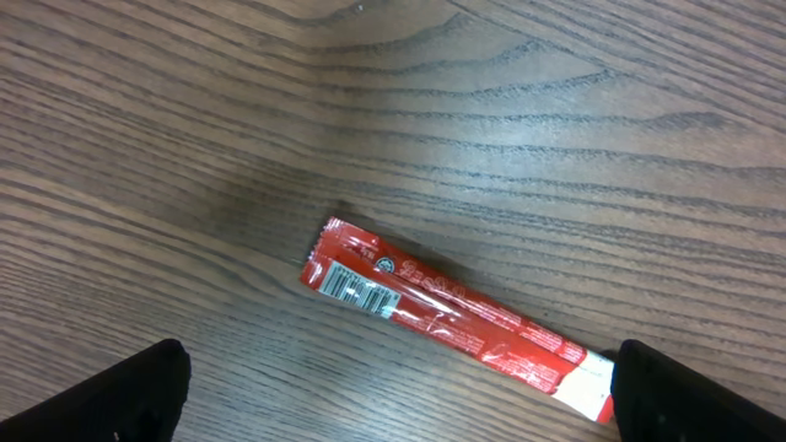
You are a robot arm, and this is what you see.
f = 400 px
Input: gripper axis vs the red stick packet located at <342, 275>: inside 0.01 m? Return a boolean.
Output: false
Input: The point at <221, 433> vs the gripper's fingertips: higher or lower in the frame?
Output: Lower.
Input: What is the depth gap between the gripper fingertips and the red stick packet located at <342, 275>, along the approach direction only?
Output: About 0.07 m.
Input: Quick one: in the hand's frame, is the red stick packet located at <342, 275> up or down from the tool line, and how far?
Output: Down 0.02 m.
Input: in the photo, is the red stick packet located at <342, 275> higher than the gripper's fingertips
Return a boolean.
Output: True.
